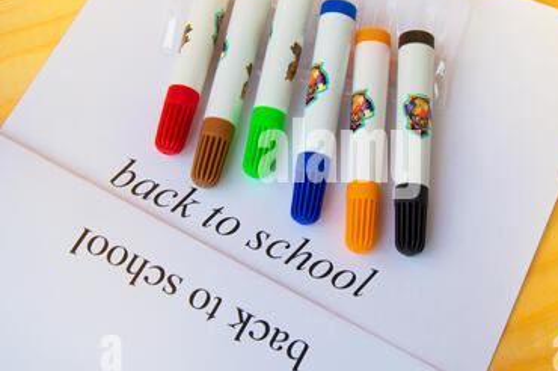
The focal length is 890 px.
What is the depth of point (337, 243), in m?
0.360
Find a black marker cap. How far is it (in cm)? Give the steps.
Position in the image: (410, 217)
Edges: (410, 184), (410, 255)
Apparent size = 255 − 184 = 71 px
True size ≈ 2.8 cm
Depth = focal length × true size / apparent size = 890 × 2.8 / 71 = 35.1 cm
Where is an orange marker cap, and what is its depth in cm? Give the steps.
Position in the image: (362, 216)
Edges: (359, 252), (364, 181)
Apparent size = √((364 − 359)² + (252 − 181)²) = 71 px
True size ≈ 2.8 cm
Depth = focal length × true size / apparent size = 890 × 2.8 / 71 = 35.1 cm
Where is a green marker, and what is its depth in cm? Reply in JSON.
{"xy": [281, 65], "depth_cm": 36.8}
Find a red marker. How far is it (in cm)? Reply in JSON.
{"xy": [196, 49], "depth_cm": 37.6}
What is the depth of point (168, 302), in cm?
34.4
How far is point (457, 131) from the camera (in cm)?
38.1
